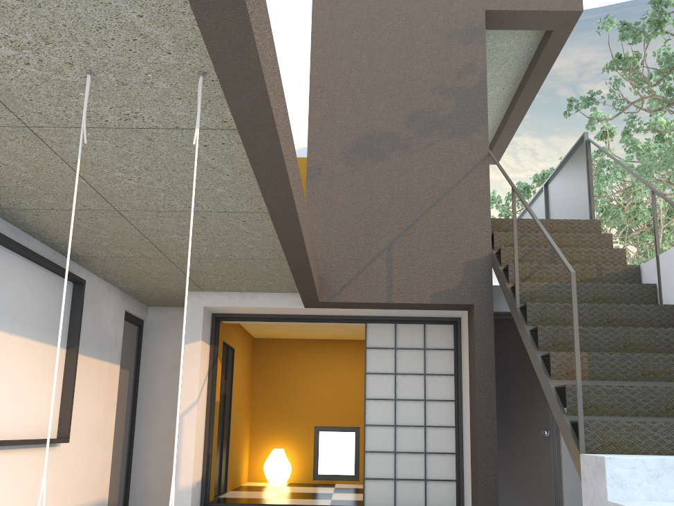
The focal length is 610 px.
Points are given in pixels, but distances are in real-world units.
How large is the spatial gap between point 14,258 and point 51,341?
776 millimetres

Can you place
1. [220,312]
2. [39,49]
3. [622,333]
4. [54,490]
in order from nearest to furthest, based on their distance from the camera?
1. [39,49]
2. [622,333]
3. [54,490]
4. [220,312]

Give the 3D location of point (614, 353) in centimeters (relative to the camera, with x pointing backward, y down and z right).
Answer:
(-397, 66, 183)

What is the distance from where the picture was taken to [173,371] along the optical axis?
21.5ft

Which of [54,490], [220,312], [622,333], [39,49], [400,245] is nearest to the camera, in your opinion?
[39,49]

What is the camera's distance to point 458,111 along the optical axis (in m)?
6.08

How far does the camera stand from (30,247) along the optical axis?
4.32 meters

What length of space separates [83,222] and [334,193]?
2491 mm

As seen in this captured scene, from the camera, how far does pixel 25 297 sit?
4.20 metres

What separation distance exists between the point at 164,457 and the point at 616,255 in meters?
4.88

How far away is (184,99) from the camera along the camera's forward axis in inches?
99.2

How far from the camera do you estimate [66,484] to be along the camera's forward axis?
4.75 meters

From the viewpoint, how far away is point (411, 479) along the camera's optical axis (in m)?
5.84

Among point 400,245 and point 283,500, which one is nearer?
point 400,245

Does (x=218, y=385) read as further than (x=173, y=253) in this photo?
Yes

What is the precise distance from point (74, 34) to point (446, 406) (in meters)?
4.95

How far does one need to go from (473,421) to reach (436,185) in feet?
7.31

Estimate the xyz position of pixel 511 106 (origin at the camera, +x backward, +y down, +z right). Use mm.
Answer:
(-8316, -1941, 2330)

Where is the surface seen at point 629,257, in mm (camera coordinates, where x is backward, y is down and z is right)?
(-11790, 96, 5658)

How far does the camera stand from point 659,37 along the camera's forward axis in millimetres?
18391

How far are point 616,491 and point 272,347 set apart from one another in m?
6.45

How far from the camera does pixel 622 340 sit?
4.23 meters

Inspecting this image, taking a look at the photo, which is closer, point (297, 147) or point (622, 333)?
point (622, 333)
